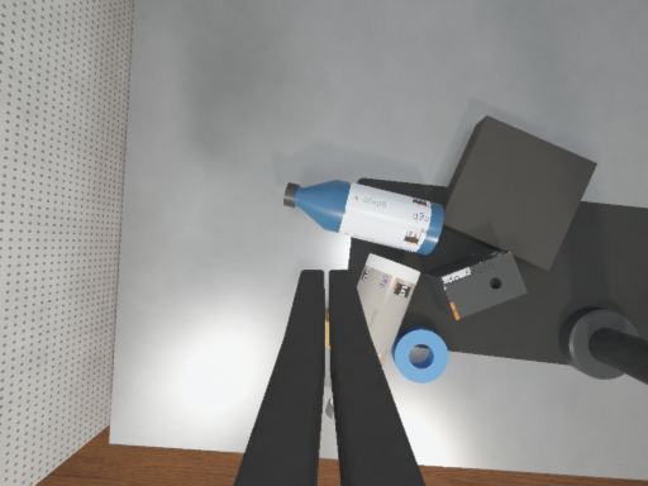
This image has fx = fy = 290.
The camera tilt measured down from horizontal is 89°.
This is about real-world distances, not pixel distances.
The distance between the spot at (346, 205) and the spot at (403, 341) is 7 inches.
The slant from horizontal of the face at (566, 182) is 0°.
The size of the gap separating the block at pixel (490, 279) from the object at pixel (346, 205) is 1 inch.
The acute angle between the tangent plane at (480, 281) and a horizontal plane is 0°.
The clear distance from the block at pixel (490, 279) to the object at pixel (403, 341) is 1 inch.
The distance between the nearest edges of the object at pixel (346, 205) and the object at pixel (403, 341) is 4 inches.
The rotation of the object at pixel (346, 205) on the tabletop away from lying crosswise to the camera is 14°.
